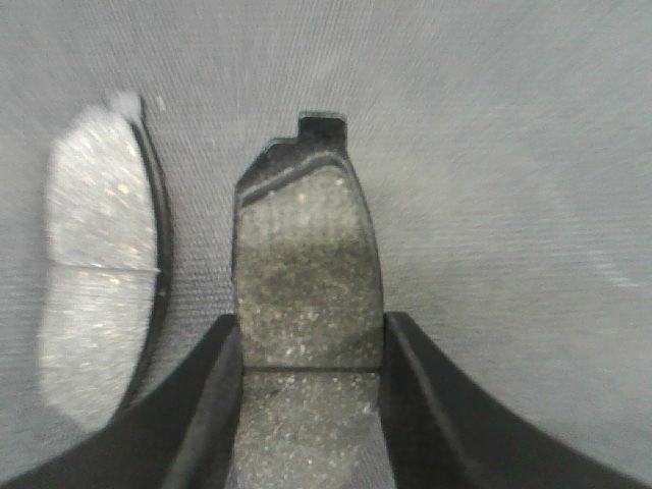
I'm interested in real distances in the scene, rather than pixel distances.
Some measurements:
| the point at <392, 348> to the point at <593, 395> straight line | 0.13 m |
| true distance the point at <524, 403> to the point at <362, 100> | 0.13 m |
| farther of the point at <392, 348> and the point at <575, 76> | the point at <575, 76> |
